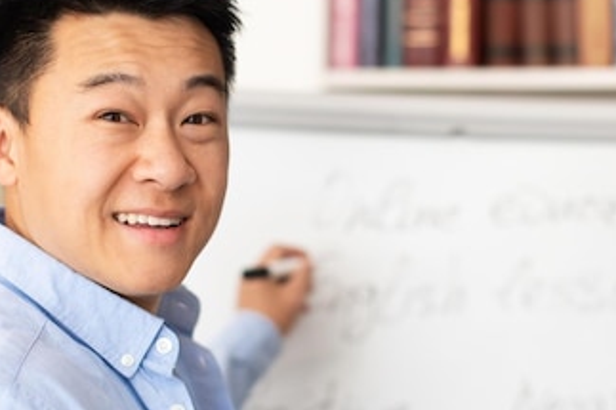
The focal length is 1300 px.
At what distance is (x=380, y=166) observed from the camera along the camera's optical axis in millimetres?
2016

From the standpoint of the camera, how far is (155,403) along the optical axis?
4.15 ft

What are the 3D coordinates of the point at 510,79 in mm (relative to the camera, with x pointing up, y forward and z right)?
(211, 2198, 340)

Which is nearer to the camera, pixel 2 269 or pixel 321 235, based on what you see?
pixel 2 269

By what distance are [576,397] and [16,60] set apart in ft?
3.43

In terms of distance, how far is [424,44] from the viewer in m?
2.23

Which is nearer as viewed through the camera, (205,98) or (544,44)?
(205,98)

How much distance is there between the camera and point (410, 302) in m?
1.98

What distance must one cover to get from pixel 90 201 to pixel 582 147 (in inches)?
38.4

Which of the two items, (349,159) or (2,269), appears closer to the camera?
(2,269)

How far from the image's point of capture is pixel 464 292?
6.49 ft

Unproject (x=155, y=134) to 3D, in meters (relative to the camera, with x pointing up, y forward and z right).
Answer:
(0.07, 1.27, -0.15)

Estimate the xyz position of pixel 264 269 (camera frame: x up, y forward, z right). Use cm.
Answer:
(-10, 196, -7)

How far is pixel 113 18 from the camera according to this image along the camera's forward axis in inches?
49.8

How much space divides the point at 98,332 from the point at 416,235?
83cm

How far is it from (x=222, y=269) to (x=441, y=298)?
0.35m

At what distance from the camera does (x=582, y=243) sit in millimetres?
1975

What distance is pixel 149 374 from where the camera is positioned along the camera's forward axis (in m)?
1.27

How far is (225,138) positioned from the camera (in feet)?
4.47

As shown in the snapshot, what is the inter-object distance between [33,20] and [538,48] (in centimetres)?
116

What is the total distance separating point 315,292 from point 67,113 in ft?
2.71
